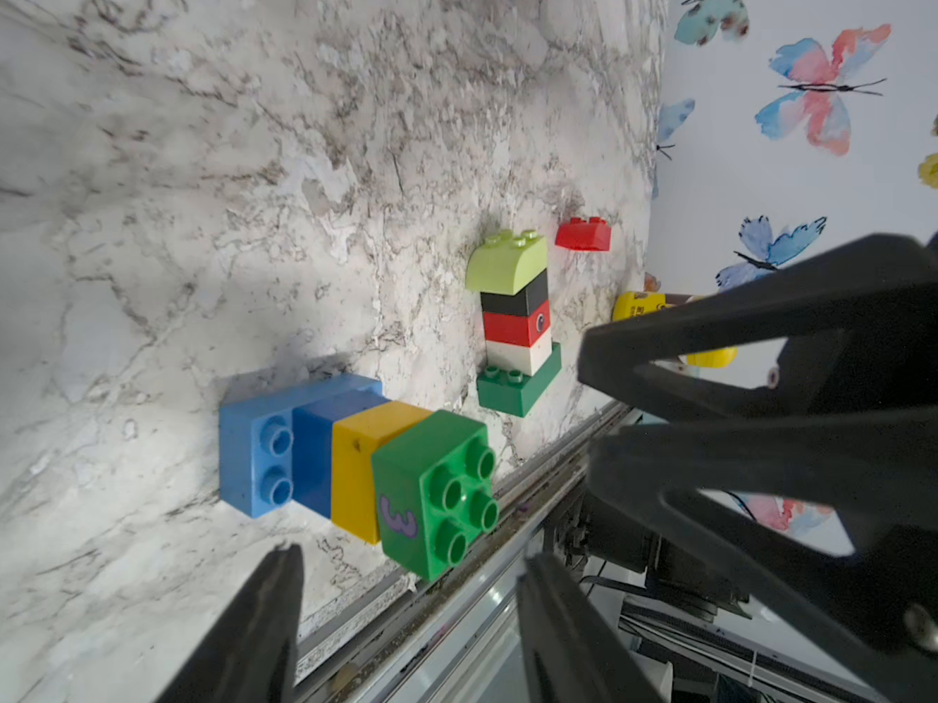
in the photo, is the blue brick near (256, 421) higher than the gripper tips yes
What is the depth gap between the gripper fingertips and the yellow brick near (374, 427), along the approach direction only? 5.2 cm
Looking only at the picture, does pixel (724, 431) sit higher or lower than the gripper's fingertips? higher
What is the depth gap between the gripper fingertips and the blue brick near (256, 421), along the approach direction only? 5.8 cm
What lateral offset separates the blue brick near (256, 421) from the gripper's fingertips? 4.8 cm to the left
